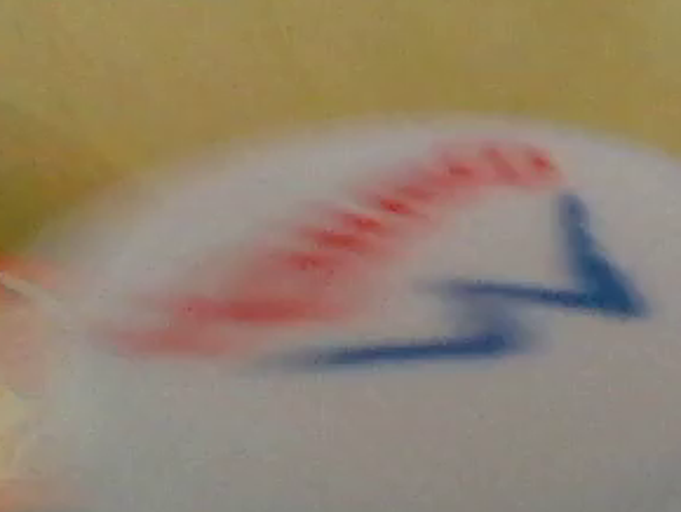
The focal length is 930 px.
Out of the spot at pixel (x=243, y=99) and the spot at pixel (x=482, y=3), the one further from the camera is the spot at pixel (x=243, y=99).
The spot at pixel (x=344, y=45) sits 14 cm from the camera.
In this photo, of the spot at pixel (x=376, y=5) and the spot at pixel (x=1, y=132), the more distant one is the spot at pixel (x=1, y=132).
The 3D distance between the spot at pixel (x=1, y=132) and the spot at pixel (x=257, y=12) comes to 6 cm.
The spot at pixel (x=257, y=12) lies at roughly 14 cm from the camera.
